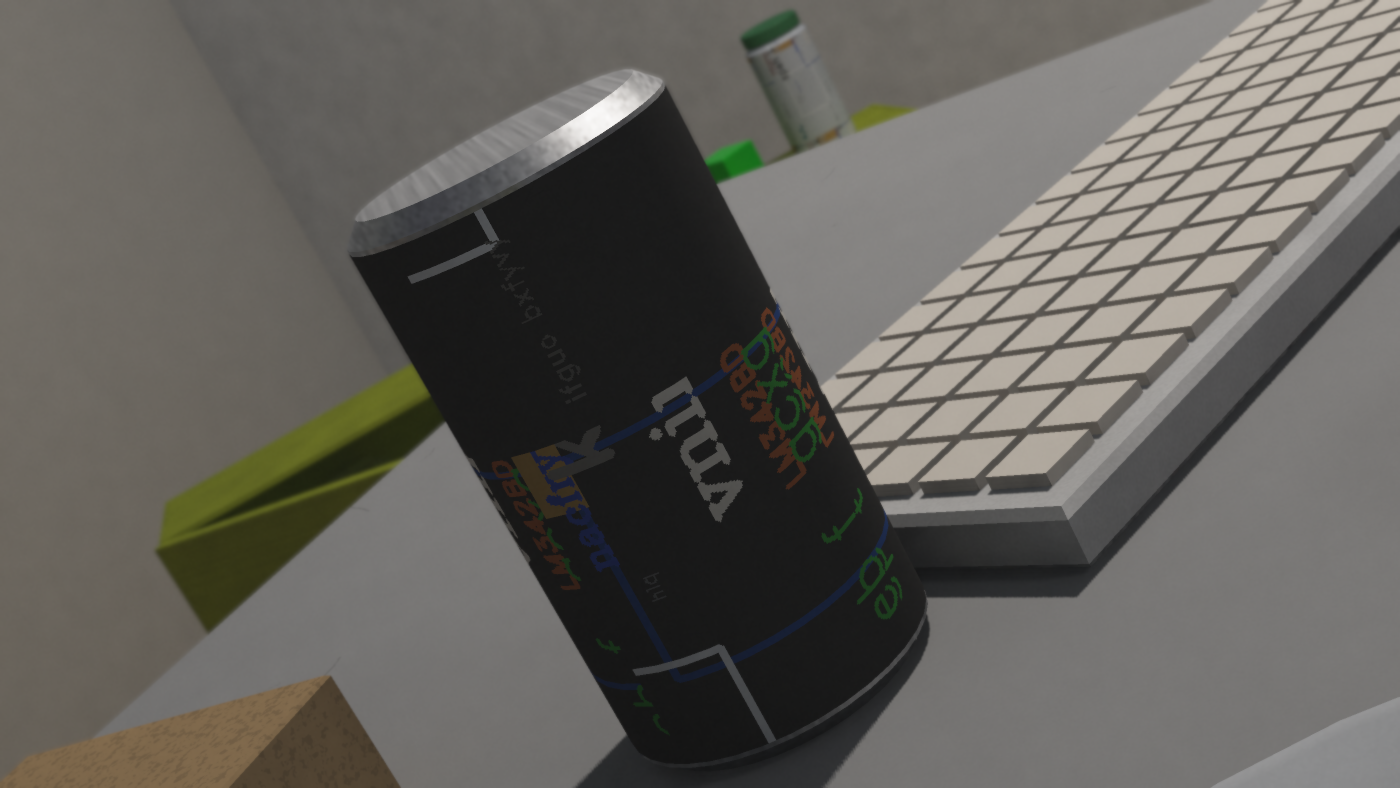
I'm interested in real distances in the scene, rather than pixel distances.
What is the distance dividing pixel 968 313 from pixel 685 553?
0.17 meters

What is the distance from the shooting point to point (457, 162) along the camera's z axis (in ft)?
1.16

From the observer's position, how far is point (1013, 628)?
36.0cm

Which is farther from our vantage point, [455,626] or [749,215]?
[749,215]

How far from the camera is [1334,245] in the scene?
424mm

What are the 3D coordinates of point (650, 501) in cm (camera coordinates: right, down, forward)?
(-0.9, 1.9, 33.9)

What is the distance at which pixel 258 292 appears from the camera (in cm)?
387.3

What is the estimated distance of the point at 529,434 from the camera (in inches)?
13.33

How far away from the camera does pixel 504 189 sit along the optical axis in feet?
1.06

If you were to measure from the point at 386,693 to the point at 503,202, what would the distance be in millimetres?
205

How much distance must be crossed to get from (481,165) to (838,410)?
16.0cm

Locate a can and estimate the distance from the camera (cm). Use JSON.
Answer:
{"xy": [645, 423], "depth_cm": 33.5}

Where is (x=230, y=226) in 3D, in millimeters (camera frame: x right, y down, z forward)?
(-943, -337, 3855)

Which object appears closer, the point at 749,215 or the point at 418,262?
the point at 418,262

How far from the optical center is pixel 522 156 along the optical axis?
325 mm

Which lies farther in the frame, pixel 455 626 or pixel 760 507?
pixel 455 626

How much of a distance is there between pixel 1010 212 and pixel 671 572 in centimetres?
30.1

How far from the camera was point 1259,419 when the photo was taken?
38.9 centimetres
